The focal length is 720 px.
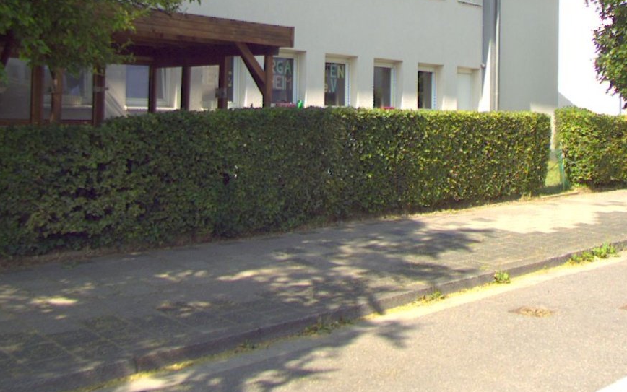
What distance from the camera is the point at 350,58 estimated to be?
54.9 feet

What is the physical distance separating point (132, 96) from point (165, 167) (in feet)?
19.4

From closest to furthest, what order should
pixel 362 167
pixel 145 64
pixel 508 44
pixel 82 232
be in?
pixel 82 232, pixel 362 167, pixel 145 64, pixel 508 44

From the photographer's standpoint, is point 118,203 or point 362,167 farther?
point 362,167

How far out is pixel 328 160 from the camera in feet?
30.9

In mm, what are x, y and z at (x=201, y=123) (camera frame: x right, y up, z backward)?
(-1238, 772, -7781)

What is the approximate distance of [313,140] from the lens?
9128mm

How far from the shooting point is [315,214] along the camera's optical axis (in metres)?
9.52

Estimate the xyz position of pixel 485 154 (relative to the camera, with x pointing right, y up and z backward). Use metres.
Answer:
(2.79, 0.67, -11.85)

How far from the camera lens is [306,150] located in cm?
903

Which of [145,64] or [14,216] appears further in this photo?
[145,64]

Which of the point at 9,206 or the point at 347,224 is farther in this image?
the point at 347,224

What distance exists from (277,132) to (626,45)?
545 inches

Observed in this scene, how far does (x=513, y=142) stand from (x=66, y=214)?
8005 mm

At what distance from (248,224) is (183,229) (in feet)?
2.98

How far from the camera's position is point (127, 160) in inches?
302

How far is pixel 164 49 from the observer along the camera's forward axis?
11120 millimetres

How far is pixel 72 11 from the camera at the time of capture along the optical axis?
5.88 metres

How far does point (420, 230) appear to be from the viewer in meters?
9.18

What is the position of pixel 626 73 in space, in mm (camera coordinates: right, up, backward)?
(8259, 3150, -19136)

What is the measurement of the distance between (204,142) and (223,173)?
16.8 inches

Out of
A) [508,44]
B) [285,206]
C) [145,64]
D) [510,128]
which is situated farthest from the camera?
[508,44]

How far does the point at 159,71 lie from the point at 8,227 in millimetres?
5260
